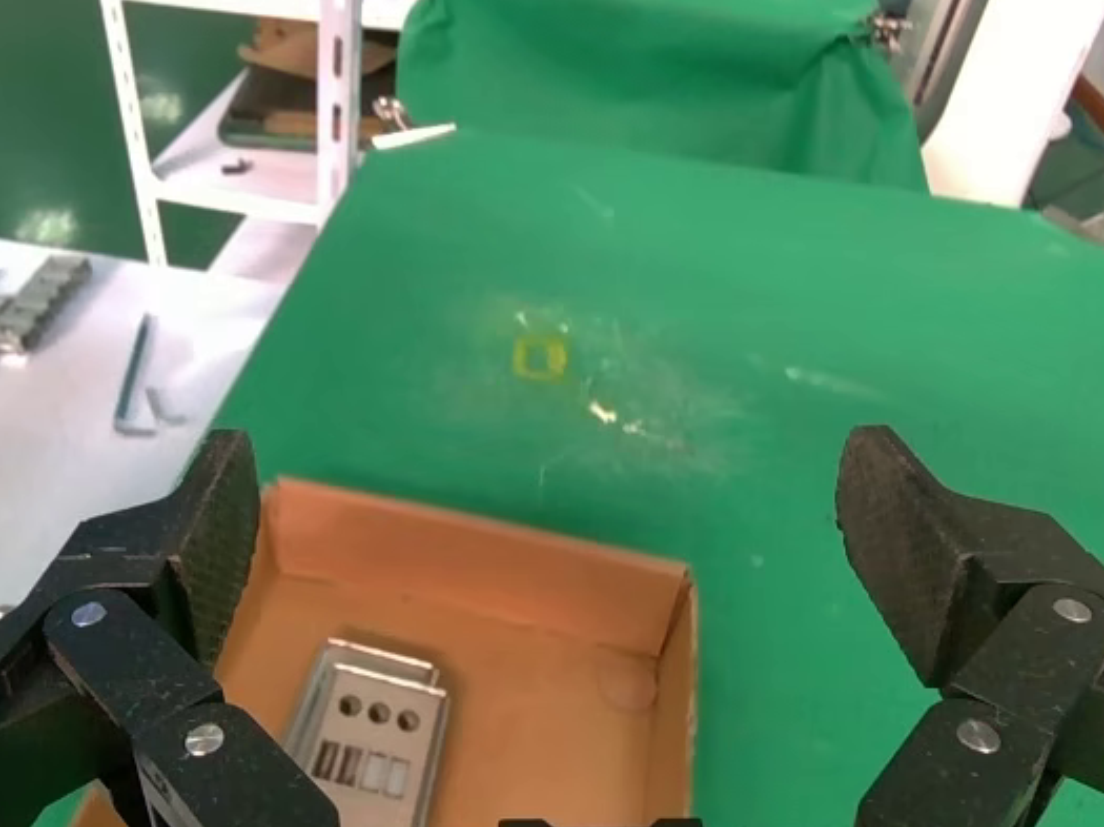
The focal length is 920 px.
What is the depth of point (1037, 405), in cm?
54.4
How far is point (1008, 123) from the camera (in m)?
1.680
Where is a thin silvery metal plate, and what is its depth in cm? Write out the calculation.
Location: (371, 720)
Edge pixels: (291, 730), (435, 761)
Apparent size = √((435 - 291)² + (761 - 730)²) = 147 px
Actual size ≈ 5.0 cm
Depth = focal length · actual size / apparent size = 920 · 5.0 / 147 = 31.3 cm
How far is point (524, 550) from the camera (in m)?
0.362
